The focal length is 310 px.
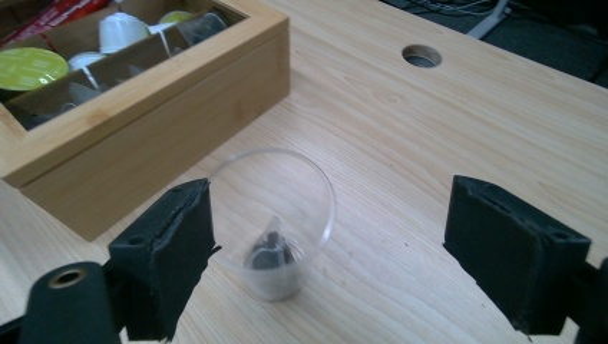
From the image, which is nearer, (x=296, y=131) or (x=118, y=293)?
(x=118, y=293)

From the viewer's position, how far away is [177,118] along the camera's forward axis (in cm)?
23.5

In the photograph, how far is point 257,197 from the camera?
0.686 feet

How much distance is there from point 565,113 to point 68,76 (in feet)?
1.551

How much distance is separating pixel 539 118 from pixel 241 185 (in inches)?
12.92

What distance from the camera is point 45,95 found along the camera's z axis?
0.227 m

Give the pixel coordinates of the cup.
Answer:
(277, 208)

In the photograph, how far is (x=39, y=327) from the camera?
0.048 meters

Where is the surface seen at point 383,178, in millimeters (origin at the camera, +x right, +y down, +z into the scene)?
(71, 6, 278)

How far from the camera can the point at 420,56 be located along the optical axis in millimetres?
410

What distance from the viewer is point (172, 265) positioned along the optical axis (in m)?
0.070

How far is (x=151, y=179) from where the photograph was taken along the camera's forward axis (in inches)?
9.87

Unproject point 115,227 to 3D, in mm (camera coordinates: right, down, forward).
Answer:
(-147, 43, 243)

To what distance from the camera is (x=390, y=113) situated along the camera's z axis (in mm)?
327

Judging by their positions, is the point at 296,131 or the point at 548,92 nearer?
the point at 296,131

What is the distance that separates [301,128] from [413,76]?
157 millimetres

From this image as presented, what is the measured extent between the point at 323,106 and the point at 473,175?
160mm

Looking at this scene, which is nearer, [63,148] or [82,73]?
[63,148]
